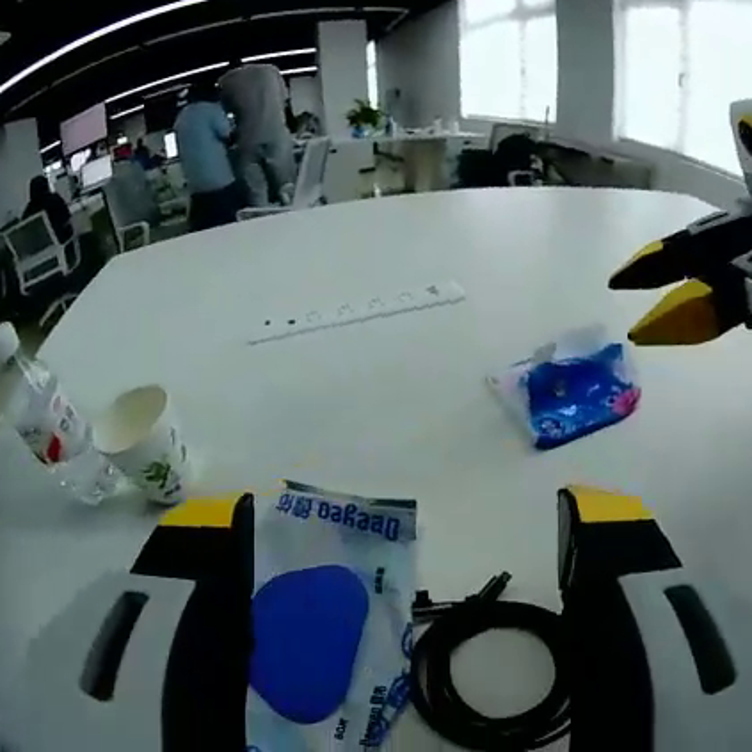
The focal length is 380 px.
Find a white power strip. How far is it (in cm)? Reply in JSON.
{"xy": [319, 317], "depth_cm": 48.2}
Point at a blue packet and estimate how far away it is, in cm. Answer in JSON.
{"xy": [576, 386], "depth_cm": 32.7}
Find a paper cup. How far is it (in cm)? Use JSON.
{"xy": [157, 475], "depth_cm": 22.7}
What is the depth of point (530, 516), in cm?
24.0
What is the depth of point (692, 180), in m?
1.569
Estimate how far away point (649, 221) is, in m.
0.838
